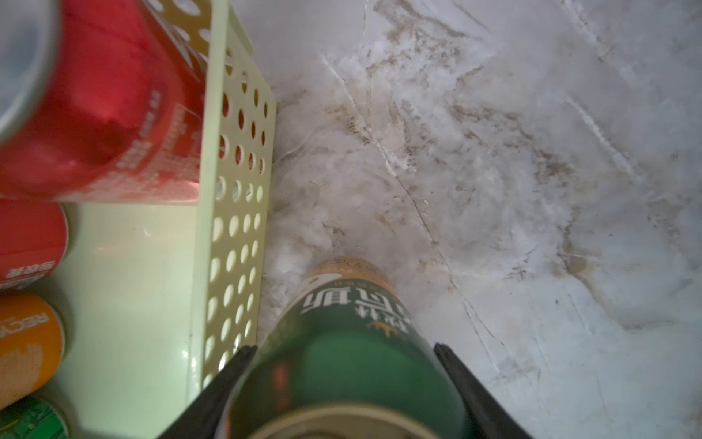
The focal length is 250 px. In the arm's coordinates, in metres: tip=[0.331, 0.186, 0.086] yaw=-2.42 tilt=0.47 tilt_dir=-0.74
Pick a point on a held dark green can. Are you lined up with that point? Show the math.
Held dark green can: at (342, 364)
Where the gripper would land: (353, 299)
Error right in the image ≈ 0.000 m
Error up in the image ≈ 0.018 m (as if seen from straight overhead; perspective puts the point's pixel below the landing spot)
Image right, in the arm's axes = (cos(yaw), sin(yaw)) = (cos(-2.42), sin(-2.42)) = (-0.751, -0.661)
Image up, in the arm's axes = (-sin(yaw), cos(yaw)) = (0.661, -0.751)
Move = error right × image right + error up × image up = 0.000 × (-0.751, -0.661) + 0.018 × (0.661, -0.751) = (0.012, -0.014) m
Target = tip + move = (0.331, 0.186) + (0.012, -0.014) = (0.343, 0.172) m
Length of the move = √(0.012² + (-0.014)²) = 0.018 m
Lined up (within 0.02 m)? 0.018 < 0.02, so yes
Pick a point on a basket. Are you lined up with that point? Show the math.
Basket: at (235, 236)
Where the gripper would land: (353, 299)
Error right in the image ≈ -0.050 m
Error up in the image ≈ 0.043 m
Image right, in the arm's axes = (cos(yaw), sin(yaw)) = (cos(-2.42), sin(-2.42)) = (-0.751, -0.661)
Image up, in the arm's axes = (-sin(yaw), cos(yaw)) = (0.661, -0.751)
Move = error right × image right + error up × image up = -0.050 × (-0.751, -0.661) + 0.043 × (0.661, -0.751) = (0.066, 0.001) m
Target = tip + move = (0.331, 0.186) + (0.066, 0.001) = (0.397, 0.187) m
Length of the move = √(0.066² + 0.001²) = 0.066 m
Lined up (within 0.02 m)? 0.066 ≥ 0.02, so no
